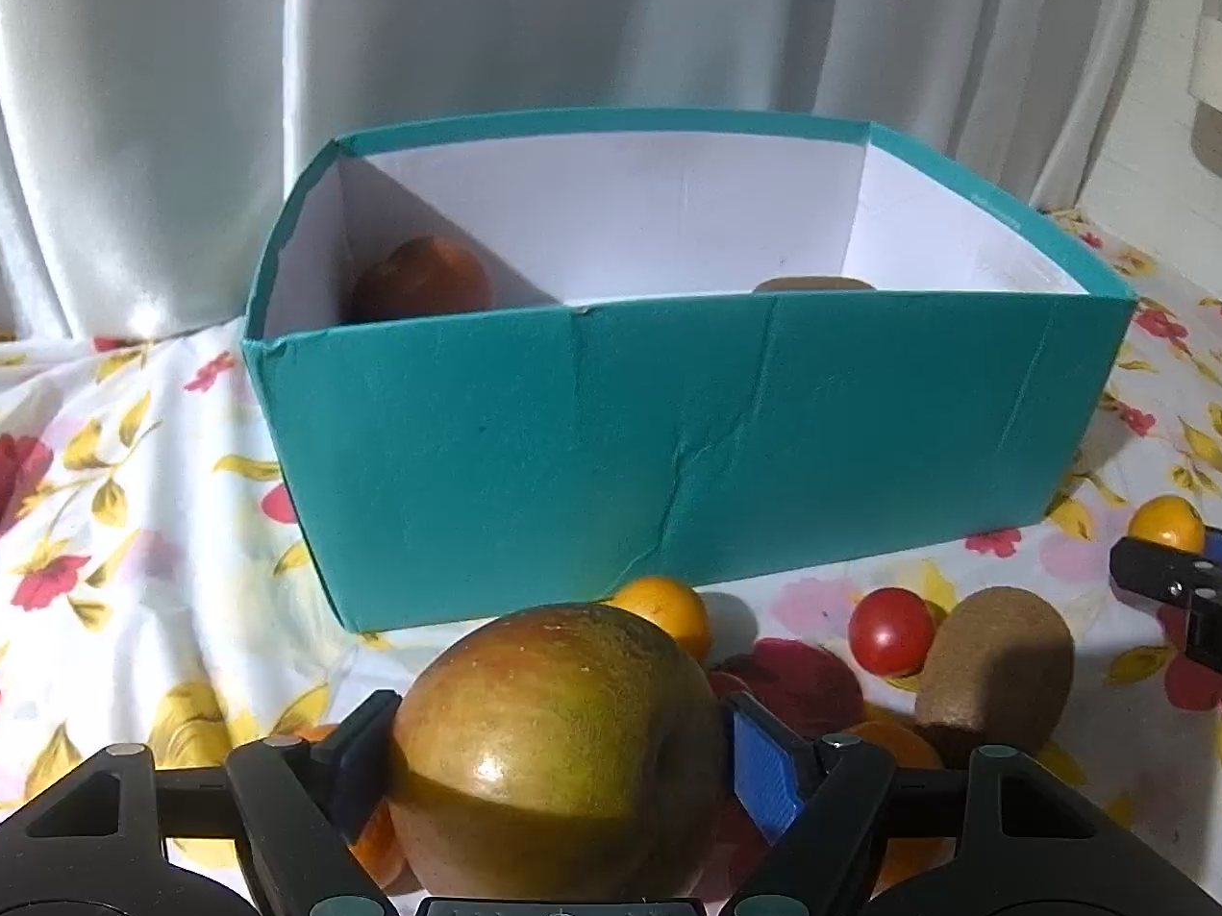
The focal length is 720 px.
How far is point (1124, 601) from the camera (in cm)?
22.7
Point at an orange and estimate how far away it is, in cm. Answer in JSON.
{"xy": [1167, 519], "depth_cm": 18.3}
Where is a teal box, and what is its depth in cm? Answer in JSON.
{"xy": [643, 415], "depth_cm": 18.2}
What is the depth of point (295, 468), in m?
0.18
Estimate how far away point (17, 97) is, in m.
0.23
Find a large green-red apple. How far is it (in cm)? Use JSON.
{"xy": [558, 754], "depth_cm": 10.3}
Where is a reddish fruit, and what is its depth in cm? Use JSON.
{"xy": [889, 624], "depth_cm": 20.3}
